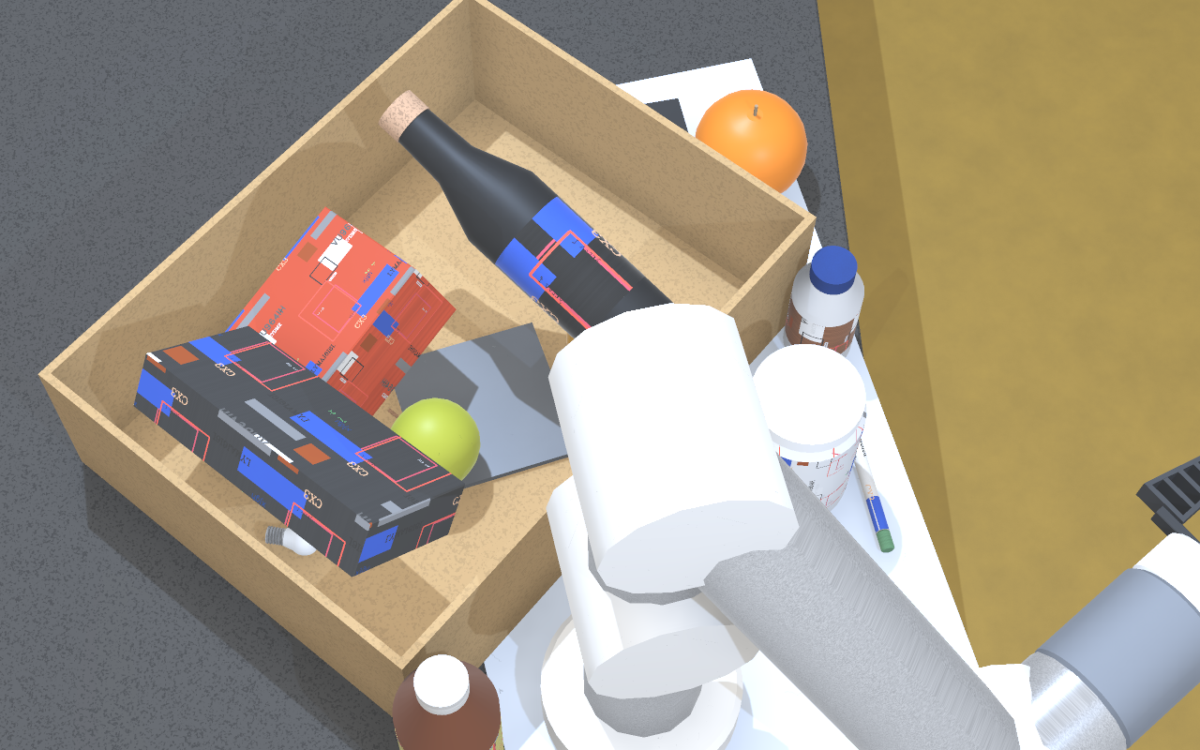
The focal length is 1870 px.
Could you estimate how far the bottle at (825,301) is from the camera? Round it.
1.2 m, roughly.
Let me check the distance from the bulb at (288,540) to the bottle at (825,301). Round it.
0.4 m or so.
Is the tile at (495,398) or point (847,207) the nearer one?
The tile at (495,398), it seems.
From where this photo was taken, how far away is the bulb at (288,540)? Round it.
Estimated at 1.2 m.
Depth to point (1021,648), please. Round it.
Estimated at 2.0 m.
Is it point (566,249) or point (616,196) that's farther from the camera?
Point (616,196).
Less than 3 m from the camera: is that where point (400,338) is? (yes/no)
yes
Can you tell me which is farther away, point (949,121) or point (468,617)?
It's point (949,121).
